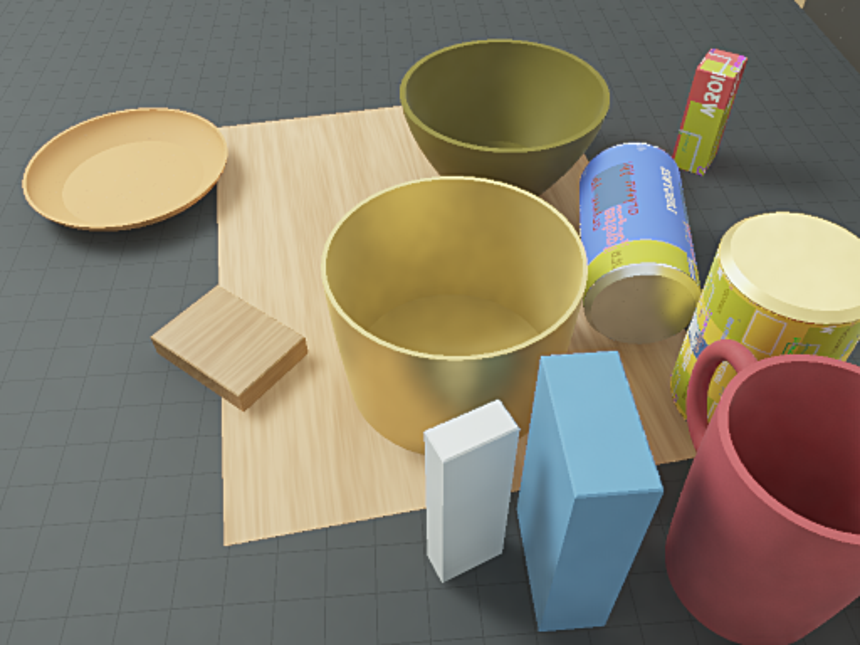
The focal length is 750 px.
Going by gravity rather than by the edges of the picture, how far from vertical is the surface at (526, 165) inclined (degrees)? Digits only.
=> 16
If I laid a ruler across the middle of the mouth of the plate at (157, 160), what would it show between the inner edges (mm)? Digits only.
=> 141
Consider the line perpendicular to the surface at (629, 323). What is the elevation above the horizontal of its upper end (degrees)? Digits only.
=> 0
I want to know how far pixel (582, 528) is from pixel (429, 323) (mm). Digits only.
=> 216
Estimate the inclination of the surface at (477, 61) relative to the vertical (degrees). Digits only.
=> 16
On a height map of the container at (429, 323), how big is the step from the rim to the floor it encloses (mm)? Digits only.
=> 87
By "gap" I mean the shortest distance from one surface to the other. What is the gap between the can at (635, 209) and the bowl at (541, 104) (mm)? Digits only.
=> 9
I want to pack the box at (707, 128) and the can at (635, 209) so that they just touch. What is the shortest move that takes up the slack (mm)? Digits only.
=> 65
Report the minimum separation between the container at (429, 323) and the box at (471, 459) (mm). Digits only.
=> 35
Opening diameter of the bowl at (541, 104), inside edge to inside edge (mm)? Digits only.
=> 137
